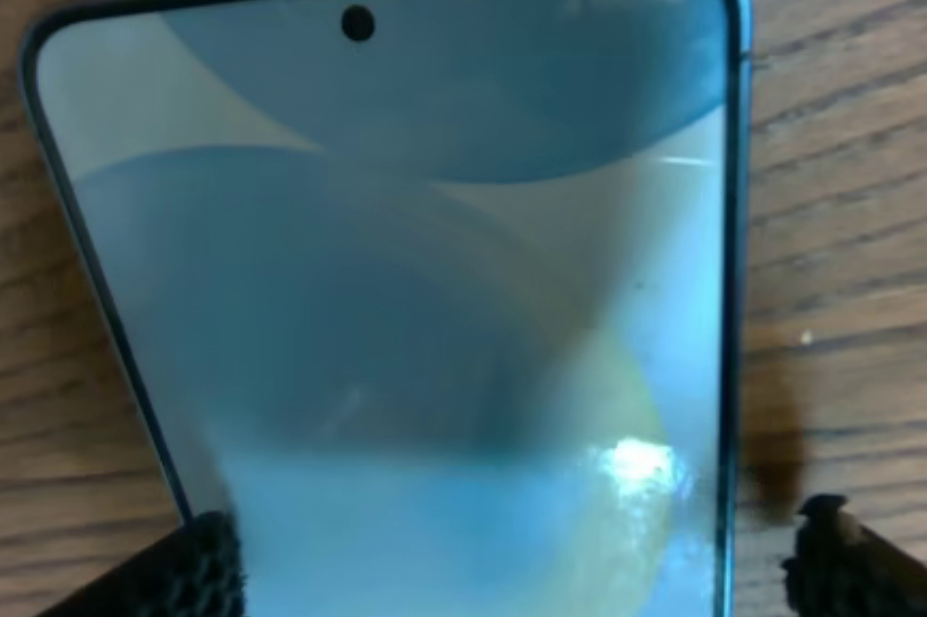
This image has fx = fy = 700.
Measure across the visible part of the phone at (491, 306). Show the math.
Real span ≈ 7.5 cm
Edge pixels: (103, 306), (740, 306)
Span in pixels = 740 - 103 = 637 px
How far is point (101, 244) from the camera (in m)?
0.079
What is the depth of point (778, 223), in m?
0.084
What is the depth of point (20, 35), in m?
0.078
